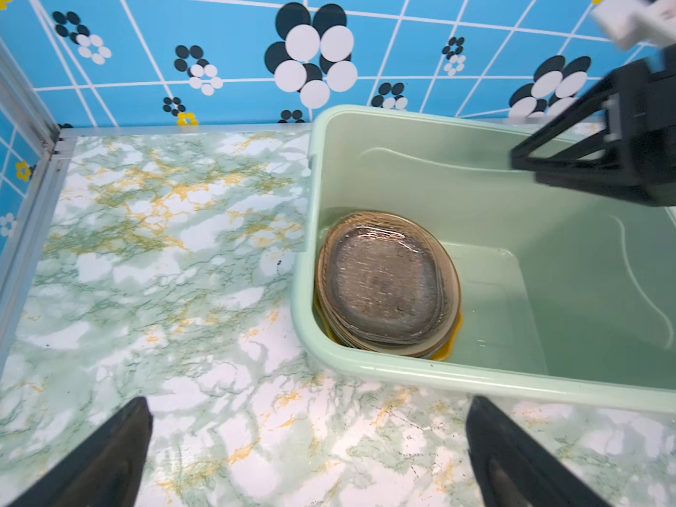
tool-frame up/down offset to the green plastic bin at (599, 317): Down by 6.0 inches
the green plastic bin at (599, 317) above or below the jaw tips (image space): Above
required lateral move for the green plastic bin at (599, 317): Right
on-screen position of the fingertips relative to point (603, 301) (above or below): Below
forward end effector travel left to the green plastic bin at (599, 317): 8.4 inches
